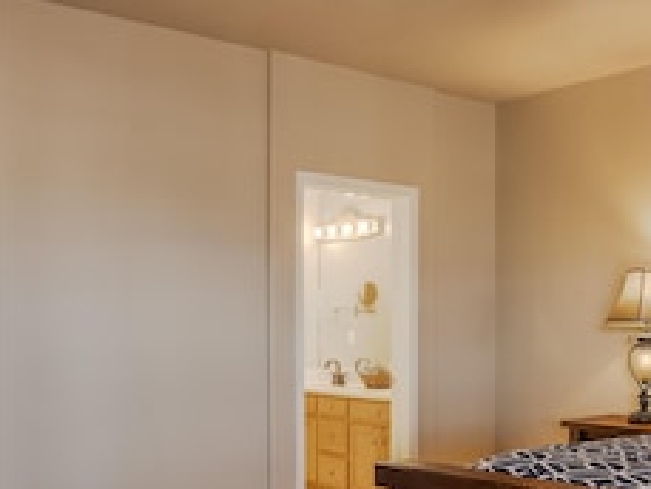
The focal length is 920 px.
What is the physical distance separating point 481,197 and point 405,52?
49.4 inches

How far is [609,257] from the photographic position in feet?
15.9

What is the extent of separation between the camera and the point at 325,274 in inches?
287

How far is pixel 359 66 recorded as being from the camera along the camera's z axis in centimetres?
495

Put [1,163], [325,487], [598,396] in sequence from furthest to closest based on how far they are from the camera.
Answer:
[325,487], [598,396], [1,163]

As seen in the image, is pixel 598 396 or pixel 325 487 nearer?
pixel 598 396

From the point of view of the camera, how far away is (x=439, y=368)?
525 centimetres

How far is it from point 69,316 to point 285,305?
3.51ft

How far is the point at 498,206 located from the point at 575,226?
628 mm

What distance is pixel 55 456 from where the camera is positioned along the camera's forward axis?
160 inches

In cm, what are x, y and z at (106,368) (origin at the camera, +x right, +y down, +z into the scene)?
(-95, 56, 422)

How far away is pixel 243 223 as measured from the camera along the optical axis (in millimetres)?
4646

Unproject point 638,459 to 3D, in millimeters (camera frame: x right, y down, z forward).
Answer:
(956, 653, 2657)

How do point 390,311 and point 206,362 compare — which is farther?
point 390,311

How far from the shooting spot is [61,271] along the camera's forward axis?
4.15 m

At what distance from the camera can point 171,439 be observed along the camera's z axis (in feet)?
14.3

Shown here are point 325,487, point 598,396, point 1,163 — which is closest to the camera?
point 1,163

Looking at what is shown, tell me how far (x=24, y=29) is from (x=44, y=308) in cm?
115

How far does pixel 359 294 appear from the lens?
692cm

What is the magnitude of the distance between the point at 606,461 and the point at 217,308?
93.6 inches

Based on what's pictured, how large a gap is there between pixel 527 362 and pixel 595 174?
1.16 metres

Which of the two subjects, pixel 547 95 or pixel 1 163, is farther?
pixel 547 95

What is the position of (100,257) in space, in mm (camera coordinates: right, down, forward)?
(-966, 74, 4251)
